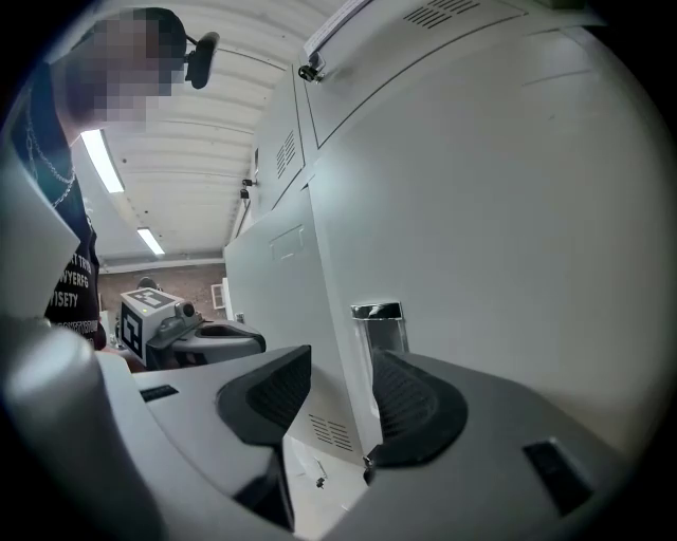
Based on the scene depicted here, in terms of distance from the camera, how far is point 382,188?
10.9 centimetres

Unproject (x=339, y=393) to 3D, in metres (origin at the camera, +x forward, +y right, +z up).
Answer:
(0.164, -0.001, -0.150)

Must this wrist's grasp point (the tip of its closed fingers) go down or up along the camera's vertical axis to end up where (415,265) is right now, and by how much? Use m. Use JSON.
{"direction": "up", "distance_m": 0.055}

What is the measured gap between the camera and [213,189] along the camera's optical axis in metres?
1.887

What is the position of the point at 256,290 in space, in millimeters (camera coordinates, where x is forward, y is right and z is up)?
(245, -137, -34)

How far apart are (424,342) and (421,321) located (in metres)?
0.015

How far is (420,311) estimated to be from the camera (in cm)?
9.5

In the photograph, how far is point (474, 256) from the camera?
7.0cm

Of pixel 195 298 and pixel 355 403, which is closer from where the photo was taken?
pixel 355 403

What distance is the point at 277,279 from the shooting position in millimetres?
216

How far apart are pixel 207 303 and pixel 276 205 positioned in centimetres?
504.7

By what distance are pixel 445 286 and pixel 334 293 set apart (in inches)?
4.01

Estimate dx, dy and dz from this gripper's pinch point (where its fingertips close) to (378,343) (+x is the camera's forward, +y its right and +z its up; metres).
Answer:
(0.015, 0.038, -0.008)

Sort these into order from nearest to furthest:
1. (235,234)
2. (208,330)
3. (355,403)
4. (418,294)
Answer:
(418,294), (355,403), (208,330), (235,234)

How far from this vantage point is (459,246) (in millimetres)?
76

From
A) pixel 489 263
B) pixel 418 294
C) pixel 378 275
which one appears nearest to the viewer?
pixel 489 263

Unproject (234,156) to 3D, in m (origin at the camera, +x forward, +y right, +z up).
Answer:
(1.499, -1.288, 1.375)

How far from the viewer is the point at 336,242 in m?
0.150

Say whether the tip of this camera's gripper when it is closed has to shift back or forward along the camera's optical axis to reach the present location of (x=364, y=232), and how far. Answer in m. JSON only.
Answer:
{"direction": "forward", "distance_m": 0.019}

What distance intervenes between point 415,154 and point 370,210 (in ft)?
0.168

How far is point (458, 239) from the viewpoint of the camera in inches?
2.98

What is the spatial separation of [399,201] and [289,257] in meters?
0.151

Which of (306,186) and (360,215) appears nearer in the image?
(360,215)

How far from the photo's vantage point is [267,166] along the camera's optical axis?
1.012 ft

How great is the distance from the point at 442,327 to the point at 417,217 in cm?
7.0

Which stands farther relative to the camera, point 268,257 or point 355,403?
point 268,257

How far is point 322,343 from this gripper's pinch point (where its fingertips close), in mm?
78
